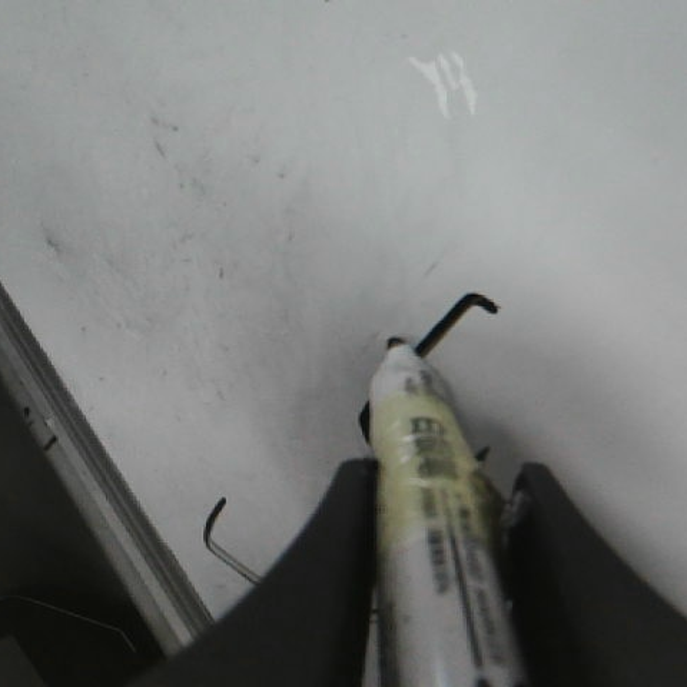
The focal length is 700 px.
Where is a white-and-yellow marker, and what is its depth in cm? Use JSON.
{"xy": [445, 623], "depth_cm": 7.5}
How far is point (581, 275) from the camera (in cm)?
15.0
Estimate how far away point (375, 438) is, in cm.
11.4
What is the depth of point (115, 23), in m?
0.207
